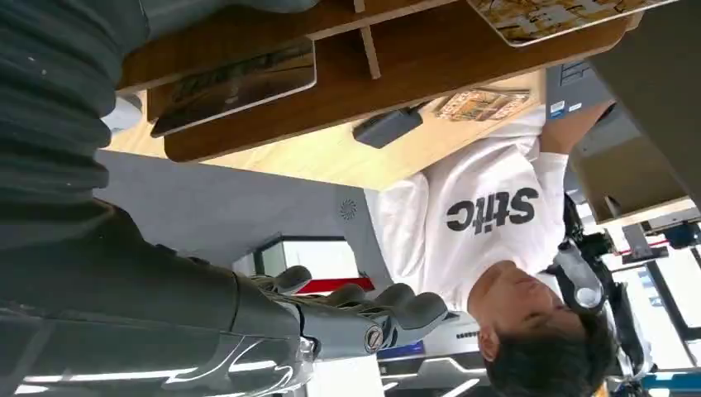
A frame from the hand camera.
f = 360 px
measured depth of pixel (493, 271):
0.735 metres
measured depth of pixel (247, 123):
0.154 metres
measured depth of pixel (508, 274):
0.719 metres
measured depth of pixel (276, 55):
0.128 metres
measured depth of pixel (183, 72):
0.133 metres
